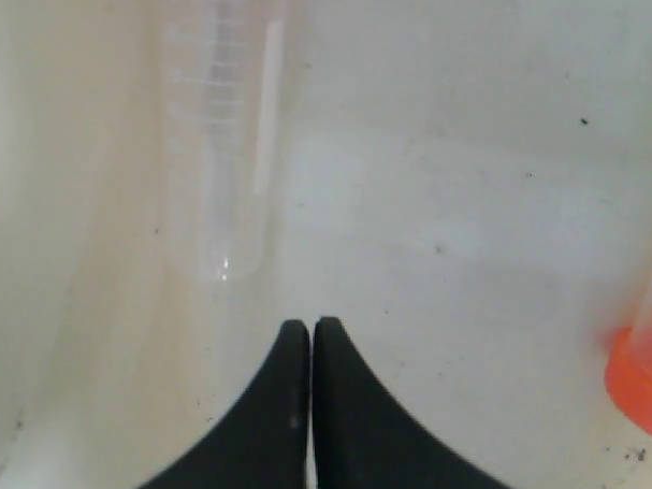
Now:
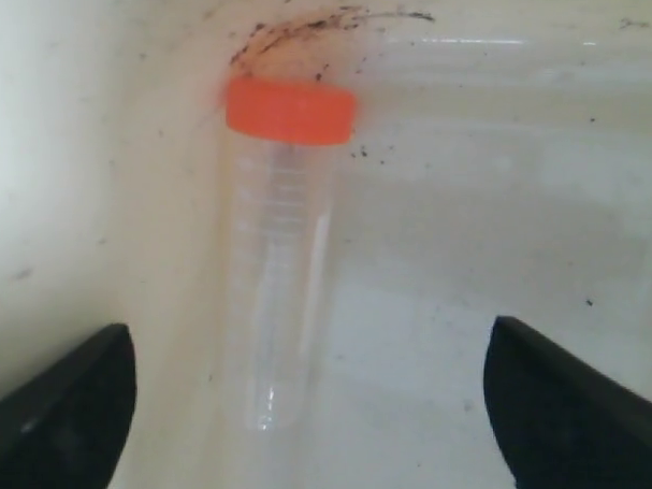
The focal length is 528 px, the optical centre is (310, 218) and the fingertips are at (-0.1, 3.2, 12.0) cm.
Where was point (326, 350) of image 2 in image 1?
[285, 197]
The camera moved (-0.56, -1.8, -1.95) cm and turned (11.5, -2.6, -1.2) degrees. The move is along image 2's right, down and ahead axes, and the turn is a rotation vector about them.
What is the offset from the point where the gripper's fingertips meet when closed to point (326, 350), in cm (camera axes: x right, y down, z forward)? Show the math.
Match in image 1: (285, 197)
Lens distortion: small
Without the rotation = (285, 197) rotated by (-11.5, 2.6, 1.2) degrees = (308, 303)
Shift in y = 303 - 350 = -47 px
Pixels from centre = 303 - 218 = 85 px
Depth = (focal length × move down - pixels from centre × move ahead) / shift = (528 × (-1.8) - 85 × (-1.95)) / (-47) = (-950.4 - (-165.75)) / (-47) = -784.65 / (-47) = 16.7 cm
Right of the camera = (x - centre x) × depth / focal length = (326 - 310) × 16.7 / 528 = 0.5 cm
Down from the camera = (y - centre y) × depth / focal length = (350 - 218) × 16.7 / 528 = 4.2 cm
Offset = (right, down, depth) - fingertips = (0.5, 4.2, 16.7) - (-0.1, 3.2, 12.0) = (0.6, 1.0, 4.7) cm
Would the fingertips close on that exact spot? no
